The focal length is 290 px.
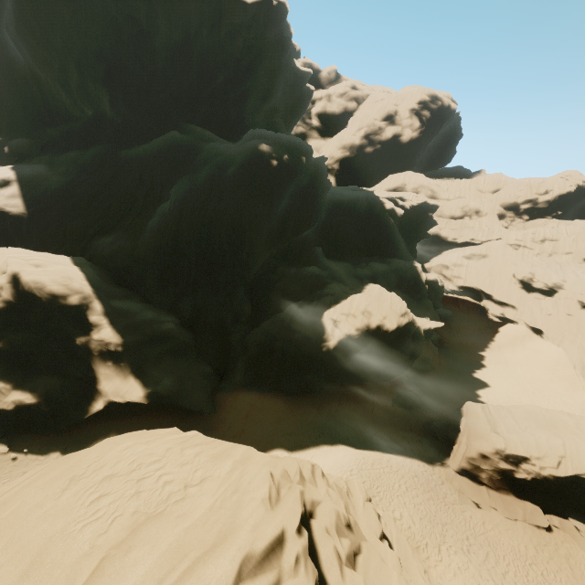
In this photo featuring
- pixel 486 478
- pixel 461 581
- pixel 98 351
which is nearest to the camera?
pixel 461 581

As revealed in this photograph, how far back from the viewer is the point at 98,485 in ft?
26.0

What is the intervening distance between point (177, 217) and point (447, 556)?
34056 mm

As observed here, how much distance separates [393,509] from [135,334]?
2414 cm

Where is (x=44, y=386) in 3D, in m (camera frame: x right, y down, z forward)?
(-18.45, 6.97, 21.75)

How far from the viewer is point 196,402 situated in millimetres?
25609

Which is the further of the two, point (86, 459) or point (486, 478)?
point (486, 478)

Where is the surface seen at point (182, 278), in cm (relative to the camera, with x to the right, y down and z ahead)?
(-1237, -159, 3284)

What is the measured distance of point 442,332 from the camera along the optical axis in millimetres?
48688

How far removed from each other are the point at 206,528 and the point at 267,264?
107 ft

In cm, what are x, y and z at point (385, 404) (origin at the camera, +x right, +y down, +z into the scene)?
(935, 1129, 2948)

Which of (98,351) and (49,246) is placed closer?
(98,351)

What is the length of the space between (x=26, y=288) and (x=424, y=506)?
33103mm

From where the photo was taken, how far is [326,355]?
25.7 metres

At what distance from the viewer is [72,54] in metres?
34.9

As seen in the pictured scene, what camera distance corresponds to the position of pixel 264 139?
34.8 m

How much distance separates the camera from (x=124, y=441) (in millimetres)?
10250

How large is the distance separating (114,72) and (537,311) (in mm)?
68685

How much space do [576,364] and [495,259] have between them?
1017 inches

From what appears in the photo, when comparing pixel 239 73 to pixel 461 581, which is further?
pixel 239 73

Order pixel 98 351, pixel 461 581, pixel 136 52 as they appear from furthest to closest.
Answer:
1. pixel 136 52
2. pixel 98 351
3. pixel 461 581

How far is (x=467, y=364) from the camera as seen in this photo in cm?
4191

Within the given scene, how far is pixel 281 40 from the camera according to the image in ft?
147
